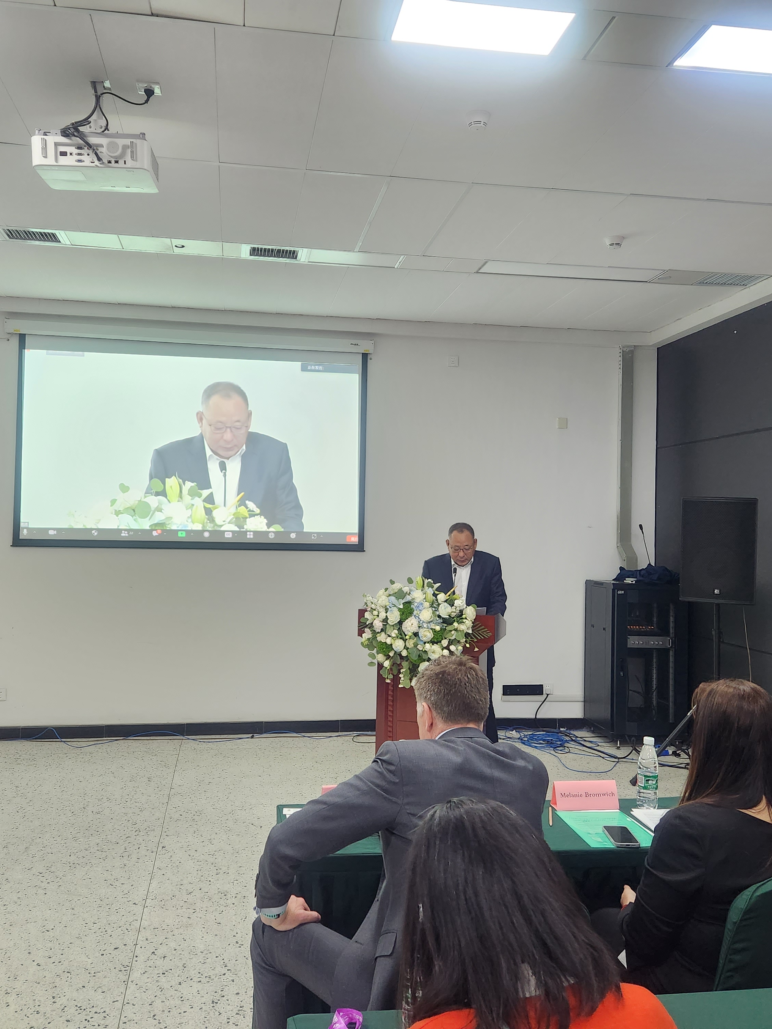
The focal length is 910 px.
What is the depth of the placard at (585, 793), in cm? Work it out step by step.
Edges: (551, 796), (617, 795)
Real size ≈ 22.1 cm
Size in the image = √((617 − 551)² + (796 − 795)²) = 66 px
Depth = focal length × real size ÷ size in the image = 910 × 22.1 ÷ 66 = 304.7 cm
